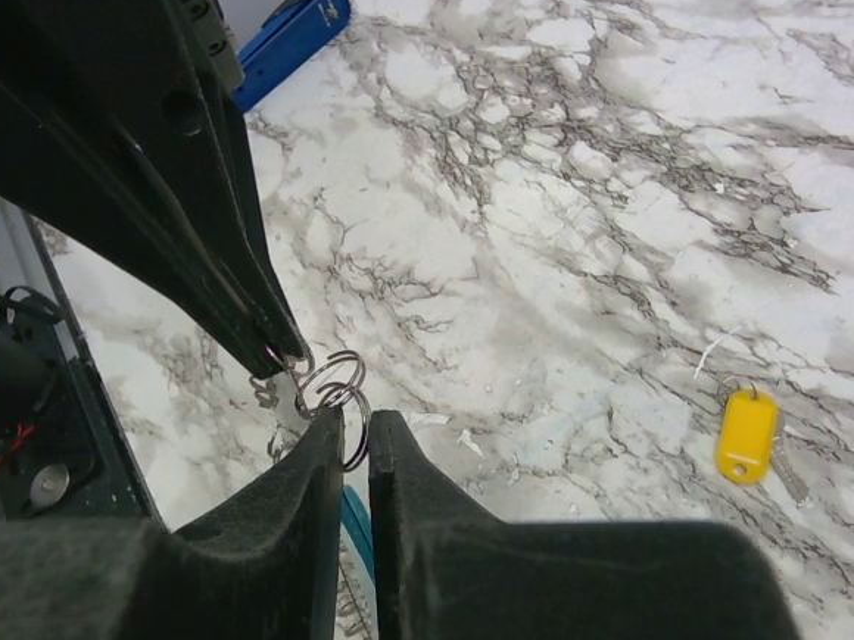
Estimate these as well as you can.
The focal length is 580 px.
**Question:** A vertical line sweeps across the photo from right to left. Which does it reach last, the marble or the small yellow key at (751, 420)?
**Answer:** the marble

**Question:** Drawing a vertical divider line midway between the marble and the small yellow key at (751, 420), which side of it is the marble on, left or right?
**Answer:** left

